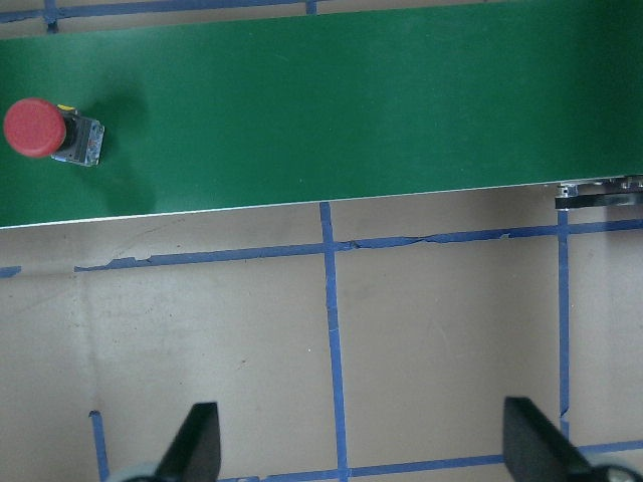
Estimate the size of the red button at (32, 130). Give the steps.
Real span: about 4.0 cm
Endpoints: (22, 152), (47, 101)
Span in the image = sqrt((47 - 22)^2 + (152 - 101)^2) = 57 px
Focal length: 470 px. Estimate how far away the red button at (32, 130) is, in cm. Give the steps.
Distance from the camera = focal length * real span / span in the image = 470 * 4.0 / 57 = 33.0 cm
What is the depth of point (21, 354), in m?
0.464
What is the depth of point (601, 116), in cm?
39.0
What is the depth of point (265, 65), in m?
0.378
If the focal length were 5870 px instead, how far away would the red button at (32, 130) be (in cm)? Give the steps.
Distance from the camera = focal length * real span / span in the image = 5870 * 4.0 / 57 = 411.9 cm
